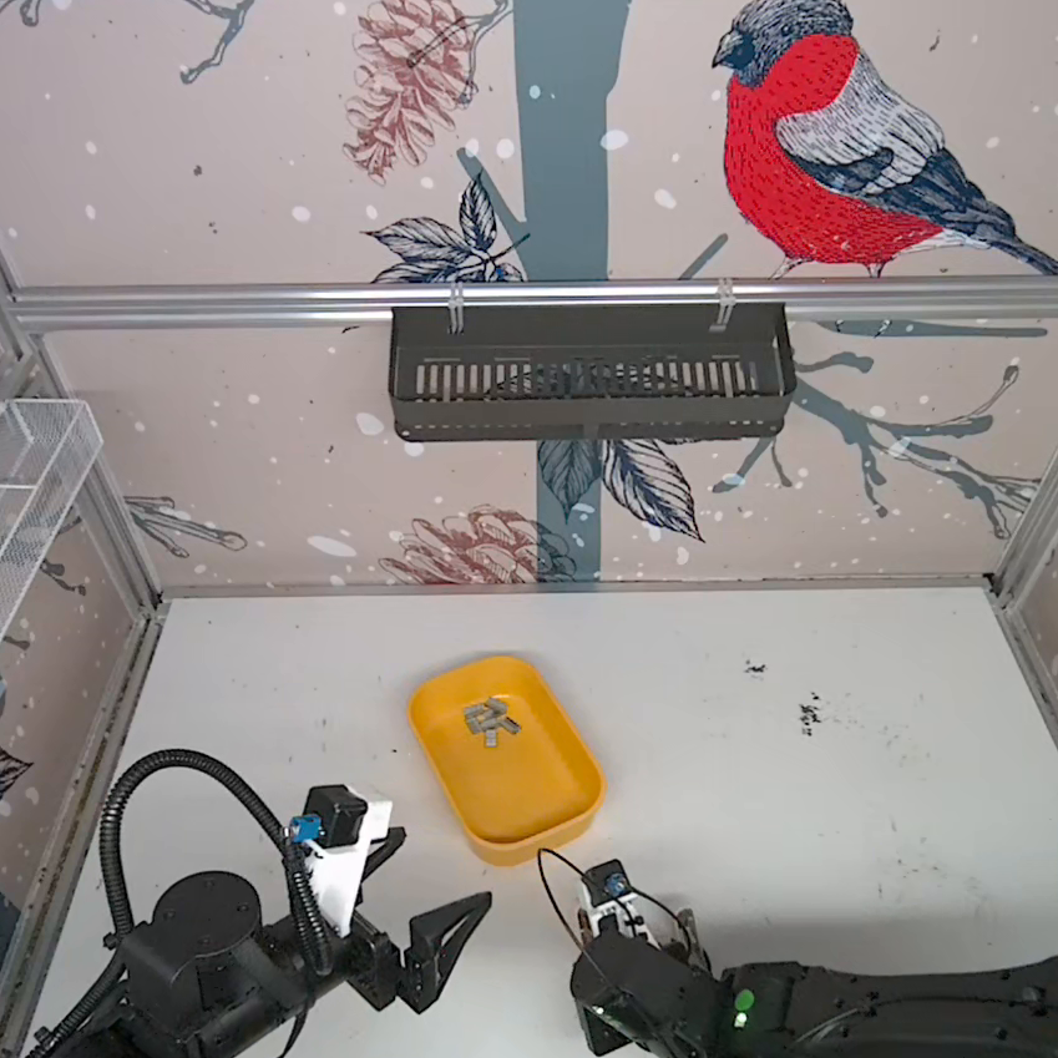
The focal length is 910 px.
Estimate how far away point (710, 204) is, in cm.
90.4
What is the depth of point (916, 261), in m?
0.939
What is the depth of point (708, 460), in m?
1.135
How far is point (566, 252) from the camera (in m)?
0.948
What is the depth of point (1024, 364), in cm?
102.5
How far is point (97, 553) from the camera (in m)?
1.184
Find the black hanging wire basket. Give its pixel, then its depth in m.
(727, 370), 0.952 m
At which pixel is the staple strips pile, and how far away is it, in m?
(491, 715), 1.094 m
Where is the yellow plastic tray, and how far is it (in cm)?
(522, 786), 103.5 cm
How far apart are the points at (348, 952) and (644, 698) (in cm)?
60.6
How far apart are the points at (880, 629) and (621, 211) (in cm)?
62.4
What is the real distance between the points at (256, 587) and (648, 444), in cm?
57.2
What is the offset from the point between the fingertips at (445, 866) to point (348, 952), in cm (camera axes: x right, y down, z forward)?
-5.5, 3.6, -8.6
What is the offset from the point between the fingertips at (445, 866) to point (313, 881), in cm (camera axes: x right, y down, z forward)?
-7.3, -1.4, -10.3
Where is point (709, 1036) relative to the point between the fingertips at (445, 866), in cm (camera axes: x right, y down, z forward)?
18.8, 11.0, -3.8
